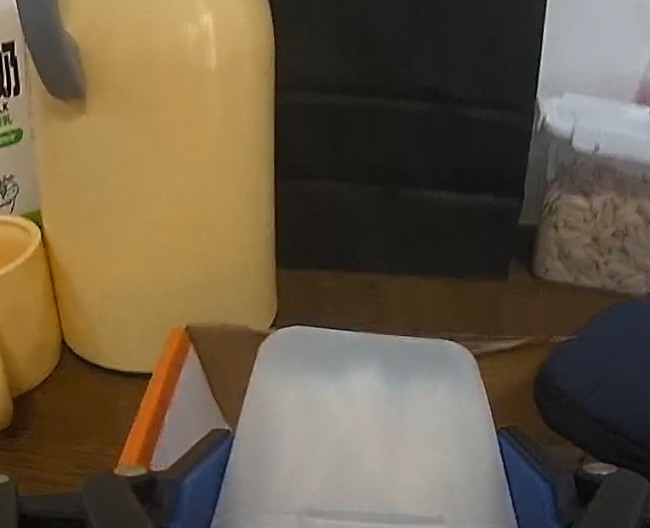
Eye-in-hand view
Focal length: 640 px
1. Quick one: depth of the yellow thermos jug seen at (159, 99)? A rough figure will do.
29 cm
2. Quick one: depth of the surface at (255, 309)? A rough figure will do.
38 cm
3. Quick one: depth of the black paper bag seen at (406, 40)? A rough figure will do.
40 cm
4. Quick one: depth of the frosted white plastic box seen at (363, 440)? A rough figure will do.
13 cm
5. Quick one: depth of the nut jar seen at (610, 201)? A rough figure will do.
41 cm
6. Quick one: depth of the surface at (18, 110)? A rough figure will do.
39 cm
